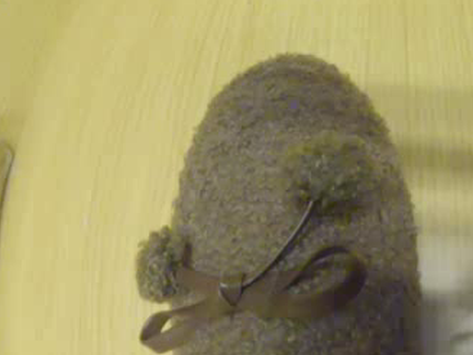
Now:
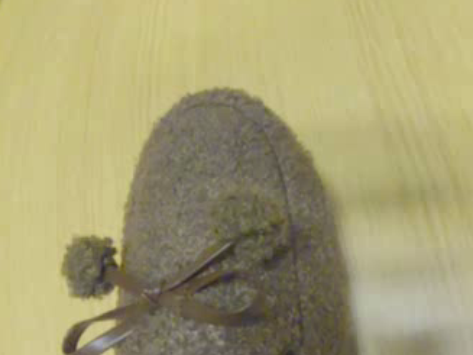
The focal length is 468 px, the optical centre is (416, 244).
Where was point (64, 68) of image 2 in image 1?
out of view
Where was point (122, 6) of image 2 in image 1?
out of view
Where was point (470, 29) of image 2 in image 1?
out of view
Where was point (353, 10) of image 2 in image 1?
out of view
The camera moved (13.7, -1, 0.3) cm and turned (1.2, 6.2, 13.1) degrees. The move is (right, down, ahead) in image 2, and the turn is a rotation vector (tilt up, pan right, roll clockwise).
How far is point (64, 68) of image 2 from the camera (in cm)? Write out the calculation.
In image 1: out of view, so can't triangulate
Estimated depth ≈ 21.7 cm
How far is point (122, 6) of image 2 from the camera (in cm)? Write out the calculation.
In image 1: out of view, so can't triangulate
Estimated depth ≈ 23.7 cm
